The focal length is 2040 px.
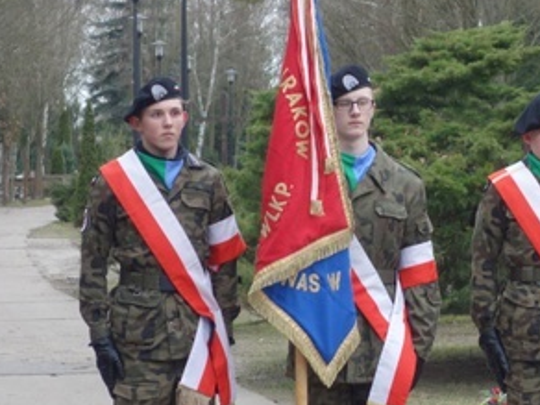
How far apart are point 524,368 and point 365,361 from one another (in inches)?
25.3

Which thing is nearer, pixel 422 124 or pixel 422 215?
pixel 422 215

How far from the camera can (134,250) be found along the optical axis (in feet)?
25.8

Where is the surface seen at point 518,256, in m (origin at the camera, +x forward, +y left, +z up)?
(8.16, -1.00, -0.22)

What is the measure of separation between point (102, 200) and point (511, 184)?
1.64 metres

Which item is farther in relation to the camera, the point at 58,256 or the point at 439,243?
the point at 58,256

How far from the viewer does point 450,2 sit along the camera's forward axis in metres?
34.0

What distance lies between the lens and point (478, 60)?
57.2 ft

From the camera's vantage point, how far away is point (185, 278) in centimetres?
786

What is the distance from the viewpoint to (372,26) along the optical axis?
37.4m

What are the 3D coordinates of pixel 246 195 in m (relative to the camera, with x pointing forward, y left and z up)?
(17.58, 0.20, 0.06)

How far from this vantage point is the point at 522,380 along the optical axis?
26.6 feet

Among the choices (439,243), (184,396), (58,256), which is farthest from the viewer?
(58,256)

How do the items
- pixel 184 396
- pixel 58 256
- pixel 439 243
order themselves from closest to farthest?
1. pixel 184 396
2. pixel 439 243
3. pixel 58 256

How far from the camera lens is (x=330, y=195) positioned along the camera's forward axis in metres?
8.10

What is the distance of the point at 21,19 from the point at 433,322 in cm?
5711

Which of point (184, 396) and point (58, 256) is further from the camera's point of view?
point (58, 256)

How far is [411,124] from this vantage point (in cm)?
1716

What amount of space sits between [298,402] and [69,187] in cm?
5567

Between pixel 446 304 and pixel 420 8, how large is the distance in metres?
18.9

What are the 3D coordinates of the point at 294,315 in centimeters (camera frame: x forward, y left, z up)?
(812, -10, -45)

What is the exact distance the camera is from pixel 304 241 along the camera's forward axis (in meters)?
8.12

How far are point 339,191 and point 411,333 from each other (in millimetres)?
648
